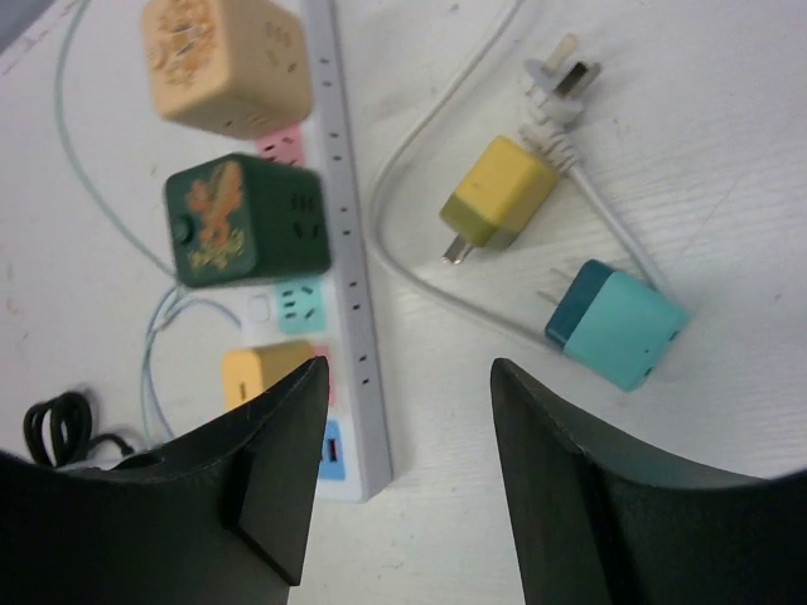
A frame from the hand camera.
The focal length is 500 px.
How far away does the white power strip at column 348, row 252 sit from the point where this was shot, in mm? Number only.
272
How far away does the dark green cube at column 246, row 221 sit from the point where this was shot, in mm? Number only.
212
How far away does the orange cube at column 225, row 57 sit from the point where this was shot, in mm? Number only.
210
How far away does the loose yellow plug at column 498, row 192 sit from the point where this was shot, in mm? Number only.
212
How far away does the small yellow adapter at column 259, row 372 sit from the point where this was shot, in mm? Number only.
241
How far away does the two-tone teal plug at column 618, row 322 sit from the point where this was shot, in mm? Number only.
202
